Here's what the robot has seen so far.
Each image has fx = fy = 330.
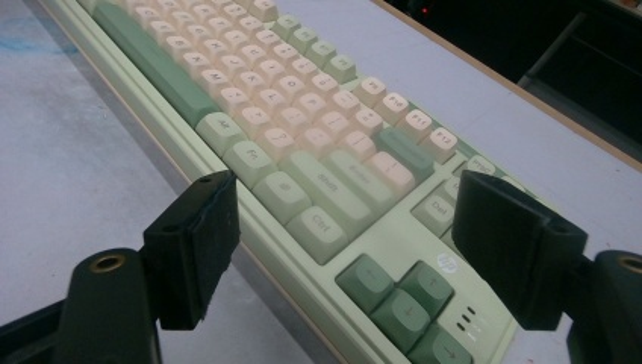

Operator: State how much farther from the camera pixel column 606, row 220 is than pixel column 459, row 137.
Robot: ~4.7 cm.
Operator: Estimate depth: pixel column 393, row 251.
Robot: ~14.8 cm.
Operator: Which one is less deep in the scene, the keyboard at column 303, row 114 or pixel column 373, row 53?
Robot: The keyboard at column 303, row 114.
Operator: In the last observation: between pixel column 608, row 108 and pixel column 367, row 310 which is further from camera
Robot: Pixel column 608, row 108.
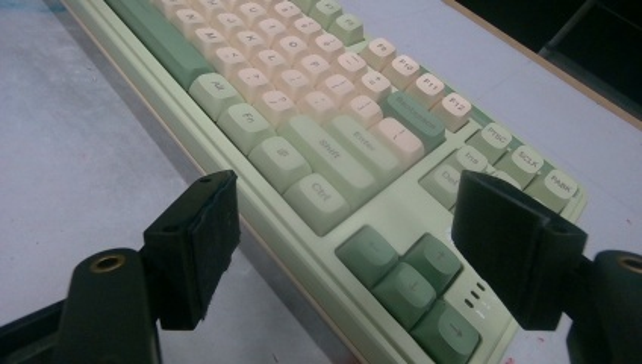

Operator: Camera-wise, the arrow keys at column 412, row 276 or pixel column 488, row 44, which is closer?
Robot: The arrow keys at column 412, row 276.
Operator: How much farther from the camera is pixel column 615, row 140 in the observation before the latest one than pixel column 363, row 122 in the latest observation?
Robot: 116.1 cm.
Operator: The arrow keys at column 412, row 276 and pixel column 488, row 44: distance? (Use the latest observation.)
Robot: ~33.5 cm.
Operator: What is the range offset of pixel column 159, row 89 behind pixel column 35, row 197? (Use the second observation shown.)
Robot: ~2.7 cm.
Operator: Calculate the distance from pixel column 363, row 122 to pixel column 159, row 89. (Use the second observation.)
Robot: ~9.9 cm.
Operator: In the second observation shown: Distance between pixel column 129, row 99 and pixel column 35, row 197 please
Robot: ~6.6 cm.
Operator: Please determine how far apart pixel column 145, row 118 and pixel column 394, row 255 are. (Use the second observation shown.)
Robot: ~13.6 cm.
